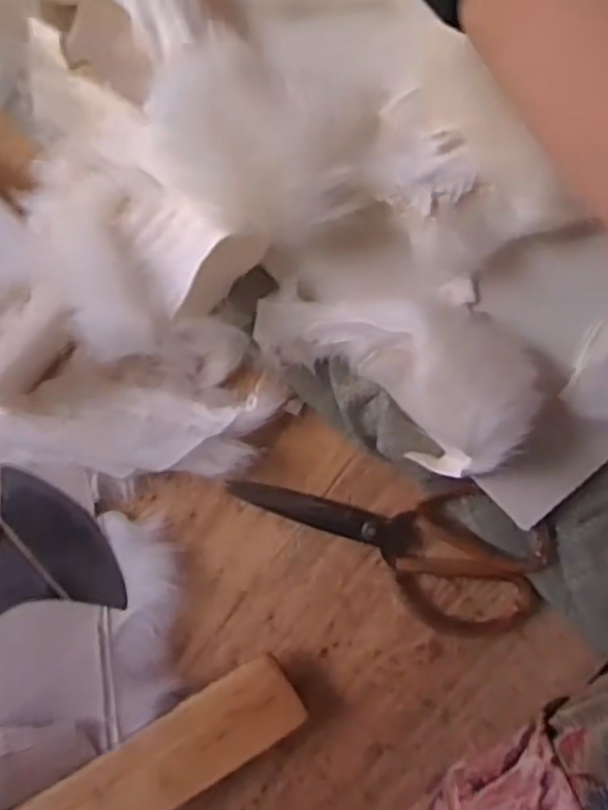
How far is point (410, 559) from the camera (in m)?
0.43
